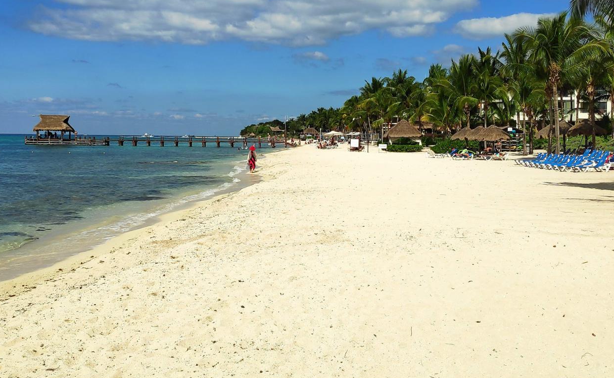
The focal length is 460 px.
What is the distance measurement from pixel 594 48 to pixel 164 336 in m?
23.6

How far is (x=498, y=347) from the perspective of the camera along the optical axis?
4.01 metres

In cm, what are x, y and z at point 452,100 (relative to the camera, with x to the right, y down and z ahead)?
(1226, -748, 3938)

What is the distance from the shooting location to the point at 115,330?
4638 mm

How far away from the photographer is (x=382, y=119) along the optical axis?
190 feet

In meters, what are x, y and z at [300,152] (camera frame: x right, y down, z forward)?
(-0.78, -4.10, 51.74)

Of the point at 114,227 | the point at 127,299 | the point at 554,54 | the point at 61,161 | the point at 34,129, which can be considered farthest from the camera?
the point at 34,129

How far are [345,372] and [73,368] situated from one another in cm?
231

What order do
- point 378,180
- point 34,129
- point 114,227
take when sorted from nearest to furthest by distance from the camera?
1. point 114,227
2. point 378,180
3. point 34,129

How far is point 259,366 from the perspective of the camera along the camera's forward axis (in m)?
3.82

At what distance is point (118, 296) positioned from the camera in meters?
5.67

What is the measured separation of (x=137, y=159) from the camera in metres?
49.1

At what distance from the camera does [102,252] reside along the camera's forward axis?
892cm

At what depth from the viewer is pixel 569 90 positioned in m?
41.2

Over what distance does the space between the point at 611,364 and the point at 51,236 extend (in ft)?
36.3

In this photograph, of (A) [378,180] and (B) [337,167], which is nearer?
(A) [378,180]

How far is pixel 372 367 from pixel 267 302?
1696 millimetres

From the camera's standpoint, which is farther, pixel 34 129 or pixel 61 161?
pixel 34 129

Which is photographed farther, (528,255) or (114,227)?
(114,227)

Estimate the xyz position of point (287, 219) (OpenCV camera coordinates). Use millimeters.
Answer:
(-410, 646, 9859)

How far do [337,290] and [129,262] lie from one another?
3952 millimetres

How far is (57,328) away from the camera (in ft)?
15.7

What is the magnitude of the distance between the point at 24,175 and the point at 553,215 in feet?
98.8
